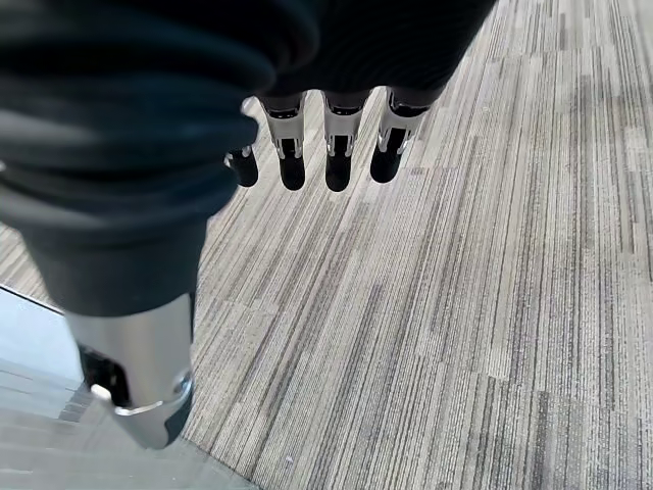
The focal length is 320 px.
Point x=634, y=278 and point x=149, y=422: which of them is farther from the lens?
point x=634, y=278
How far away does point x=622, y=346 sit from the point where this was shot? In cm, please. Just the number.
43.2
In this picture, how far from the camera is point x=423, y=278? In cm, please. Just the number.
59.7
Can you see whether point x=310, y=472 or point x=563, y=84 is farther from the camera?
point x=563, y=84
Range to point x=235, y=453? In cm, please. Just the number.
56.3
